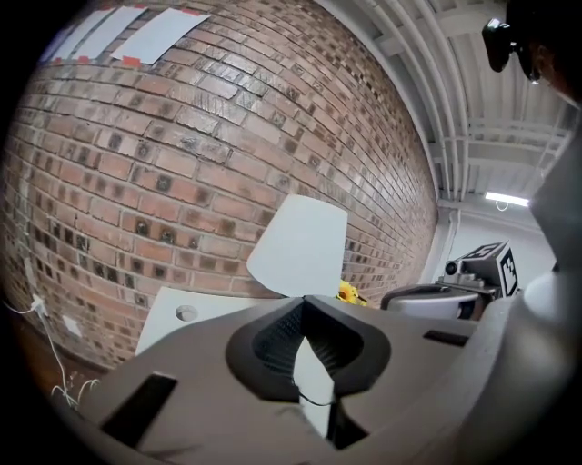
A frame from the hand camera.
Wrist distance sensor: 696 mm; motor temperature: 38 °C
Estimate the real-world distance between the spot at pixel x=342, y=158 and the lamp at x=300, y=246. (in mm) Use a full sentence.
The 3D distance between the spot at pixel x=342, y=158 and the lamp at x=300, y=246 comes to 462 millimeters.
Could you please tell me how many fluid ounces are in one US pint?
16 US fluid ounces
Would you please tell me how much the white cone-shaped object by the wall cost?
I can't tell its price from a photo.
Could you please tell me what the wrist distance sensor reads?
696 mm
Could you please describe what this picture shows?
A wide-angle view past a gripper shows a white lampshade-like object in front of a brick wall, with something yellow behind it, dark equipment to the right and a white ceiling with a lit light above.
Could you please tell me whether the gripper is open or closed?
I can't tell for certain, because the gripper's fingertips aren't clearly distinguishable in this view.
